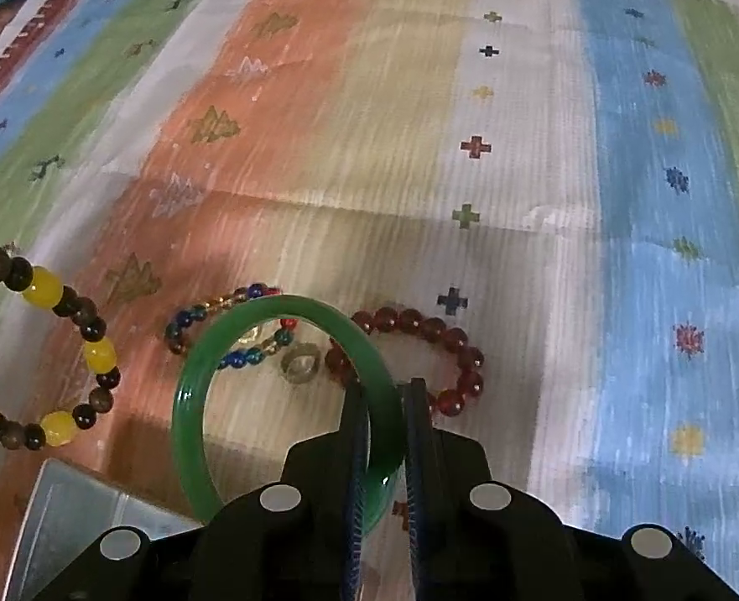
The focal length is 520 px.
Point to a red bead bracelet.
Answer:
(462, 350)

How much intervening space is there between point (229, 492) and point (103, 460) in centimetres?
7.5

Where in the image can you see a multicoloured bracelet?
(193, 316)

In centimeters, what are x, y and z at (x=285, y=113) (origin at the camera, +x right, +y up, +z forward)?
(-6.3, 13.6, 35.8)

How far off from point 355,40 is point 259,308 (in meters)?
0.336

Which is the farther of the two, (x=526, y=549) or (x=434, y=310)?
(x=434, y=310)

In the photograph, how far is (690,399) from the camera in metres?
0.233

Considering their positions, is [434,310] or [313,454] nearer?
[313,454]

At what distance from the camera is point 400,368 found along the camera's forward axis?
26.1 centimetres

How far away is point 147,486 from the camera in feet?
0.778

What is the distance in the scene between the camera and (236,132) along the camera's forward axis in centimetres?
35.3

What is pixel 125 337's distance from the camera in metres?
0.276

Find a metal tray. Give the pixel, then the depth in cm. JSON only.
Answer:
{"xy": [76, 526], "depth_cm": 17.3}

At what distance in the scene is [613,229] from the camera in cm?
28.5

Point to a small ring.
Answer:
[300,363]

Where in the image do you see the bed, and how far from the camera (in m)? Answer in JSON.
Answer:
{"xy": [689, 199], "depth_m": 0.292}

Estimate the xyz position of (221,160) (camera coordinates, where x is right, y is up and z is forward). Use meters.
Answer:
(-0.104, 0.096, 0.340)

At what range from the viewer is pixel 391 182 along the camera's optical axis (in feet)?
1.043

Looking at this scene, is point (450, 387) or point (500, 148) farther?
point (500, 148)

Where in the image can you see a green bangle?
(195,399)

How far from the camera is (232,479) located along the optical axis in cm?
23.7

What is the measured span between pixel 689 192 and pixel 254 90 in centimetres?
33.0

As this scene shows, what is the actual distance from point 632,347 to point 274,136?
0.883 ft
